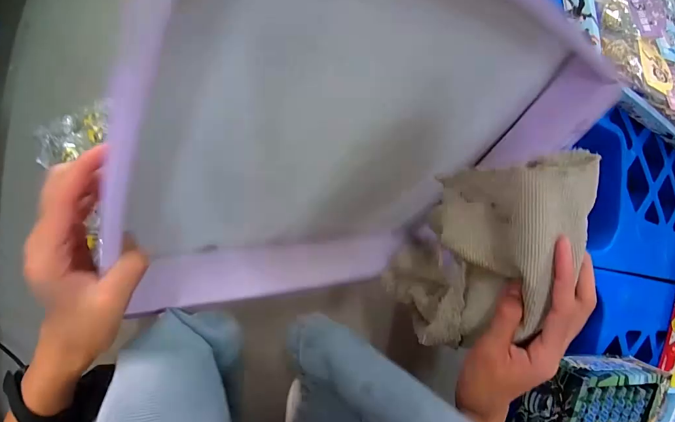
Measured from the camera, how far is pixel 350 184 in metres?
0.303

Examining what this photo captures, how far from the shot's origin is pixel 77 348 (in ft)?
0.621

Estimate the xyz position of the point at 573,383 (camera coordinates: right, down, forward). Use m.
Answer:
(0.219, 0.143, 0.295)

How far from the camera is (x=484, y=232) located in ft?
0.782

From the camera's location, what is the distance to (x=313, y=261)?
13.89 inches

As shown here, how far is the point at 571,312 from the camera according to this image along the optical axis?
205mm

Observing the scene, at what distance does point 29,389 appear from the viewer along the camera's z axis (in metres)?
0.197

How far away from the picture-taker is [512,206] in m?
0.214

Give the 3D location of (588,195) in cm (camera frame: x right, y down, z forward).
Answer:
(14.7, -1.5, 20.4)

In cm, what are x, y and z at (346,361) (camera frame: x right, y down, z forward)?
(0.8, 10.8, 27.7)

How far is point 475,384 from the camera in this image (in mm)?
235

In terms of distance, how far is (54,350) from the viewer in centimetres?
18.7
